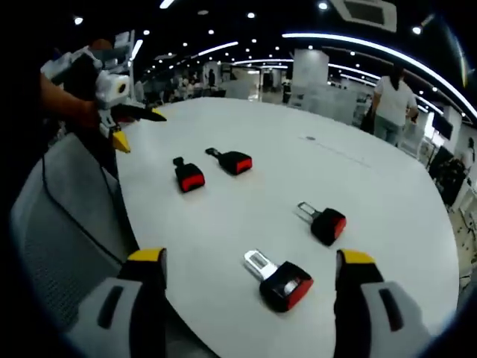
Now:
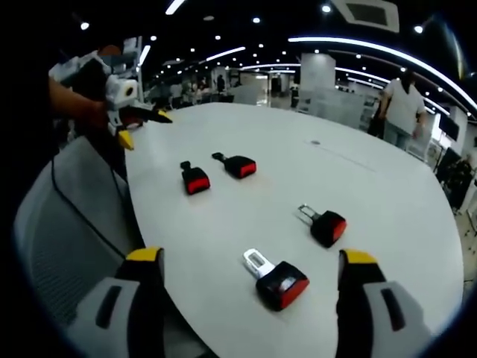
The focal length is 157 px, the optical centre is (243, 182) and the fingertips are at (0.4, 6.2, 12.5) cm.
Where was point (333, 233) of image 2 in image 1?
[334, 231]
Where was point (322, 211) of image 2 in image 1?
[321, 208]
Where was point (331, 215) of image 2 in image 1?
[331, 213]
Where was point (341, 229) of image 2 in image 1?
[341, 227]
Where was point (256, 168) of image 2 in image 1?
[251, 164]
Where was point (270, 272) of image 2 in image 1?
[273, 273]
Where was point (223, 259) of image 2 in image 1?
[223, 259]
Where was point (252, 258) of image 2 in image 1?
[253, 259]
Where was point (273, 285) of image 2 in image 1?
[278, 286]
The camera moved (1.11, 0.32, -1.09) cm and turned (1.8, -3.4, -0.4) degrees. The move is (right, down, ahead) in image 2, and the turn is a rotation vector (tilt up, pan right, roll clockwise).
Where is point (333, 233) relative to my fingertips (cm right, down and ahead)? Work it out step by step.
Match in image 1: (334, 231)
Lens distortion: large, but it mostly cancels out here
Corrected for the turn = (334, 231) rotated by (-1.8, 3.4, 0.4) degrees = (348, 239)
Disparity in x = 348 - 333 = 15 px
Pixels from centre = 348 - 243 = 105 px
Depth = (focal length * move right - pixels from centre * move ahead) / disparity = (157 * 1.11 - 105 * (-1.09)) / 15 = (174.27 - (-114.45)) / 15 = 288.72 / 15 = 19.2 cm
Right of the camera ≈ 13.0 cm
Down from the camera ≈ 7.4 cm
Offset = (right, down, depth) - fingertips = (13.0, 7.4, 19.2) - (0.4, 6.2, 12.5) = (12.6, 1.2, 6.7) cm
Between the fingers? no
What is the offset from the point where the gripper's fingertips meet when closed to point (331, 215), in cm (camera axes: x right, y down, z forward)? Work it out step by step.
Match in image 1: (331, 213)
Lens distortion: large, but it mostly cancels out here
Corrected for the turn = (331, 213) rotated by (-1.8, 3.4, 0.4) degrees = (344, 220)
Disparity in x = 344 - 331 = 13 px
Pixels from centre = 344 - 243 = 101 px
Depth = (focal length * move right - pixels from centre * move ahead) / disparity = (157 * 1.11 - 101 * (-1.09)) / 13 = (174.27 - (-110.09)) / 13 = 284.36 / 13 = 21.9 cm
Right of the camera ≈ 14.0 cm
Down from the camera ≈ 5.3 cm
Offset = (right, down, depth) - fingertips = (14.0, 5.3, 21.9) - (0.4, 6.2, 12.5) = (13.6, -0.9, 9.4) cm
Between the fingers? no
